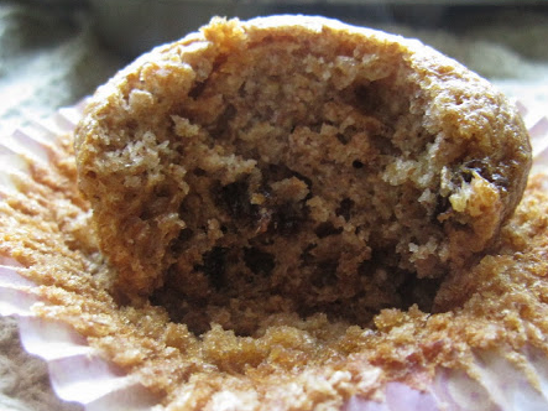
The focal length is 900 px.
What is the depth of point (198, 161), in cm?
15.3
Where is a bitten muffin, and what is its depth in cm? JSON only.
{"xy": [295, 172], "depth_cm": 15.8}
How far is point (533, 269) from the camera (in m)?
0.15
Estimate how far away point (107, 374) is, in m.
0.13
